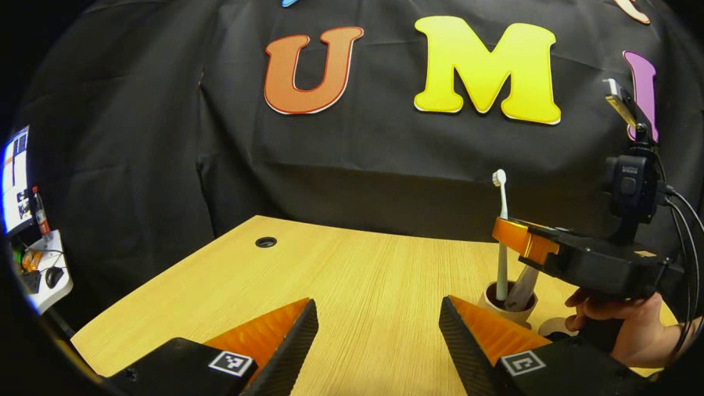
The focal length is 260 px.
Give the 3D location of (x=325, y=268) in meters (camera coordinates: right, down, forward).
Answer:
(-0.052, 0.148, 0.446)

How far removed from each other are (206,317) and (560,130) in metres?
0.83

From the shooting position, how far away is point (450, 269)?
0.43 m

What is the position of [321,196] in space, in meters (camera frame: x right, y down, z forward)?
(-0.083, -0.006, 0.654)

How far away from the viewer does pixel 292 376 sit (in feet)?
0.28

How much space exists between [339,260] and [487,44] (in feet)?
2.15

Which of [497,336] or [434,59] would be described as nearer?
[497,336]

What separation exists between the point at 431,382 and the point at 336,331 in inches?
5.83

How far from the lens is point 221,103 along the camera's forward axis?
0.59 meters

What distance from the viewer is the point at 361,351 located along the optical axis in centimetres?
25.7

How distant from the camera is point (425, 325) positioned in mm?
296

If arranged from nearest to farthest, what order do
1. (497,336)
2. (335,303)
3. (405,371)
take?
1. (497,336)
2. (405,371)
3. (335,303)

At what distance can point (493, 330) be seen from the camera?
9.0 cm

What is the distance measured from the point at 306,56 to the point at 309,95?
13.8 cm

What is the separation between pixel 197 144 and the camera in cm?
60.2

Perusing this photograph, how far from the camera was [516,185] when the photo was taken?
1.614 feet

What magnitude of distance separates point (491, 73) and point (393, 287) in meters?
0.56

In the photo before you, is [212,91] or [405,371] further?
[212,91]

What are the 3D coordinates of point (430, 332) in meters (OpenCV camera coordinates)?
(0.102, 0.212, 0.283)

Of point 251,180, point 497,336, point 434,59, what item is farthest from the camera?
point 251,180

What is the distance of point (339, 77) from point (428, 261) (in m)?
0.54

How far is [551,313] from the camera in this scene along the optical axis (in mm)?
266

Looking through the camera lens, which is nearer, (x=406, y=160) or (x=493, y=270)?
(x=493, y=270)
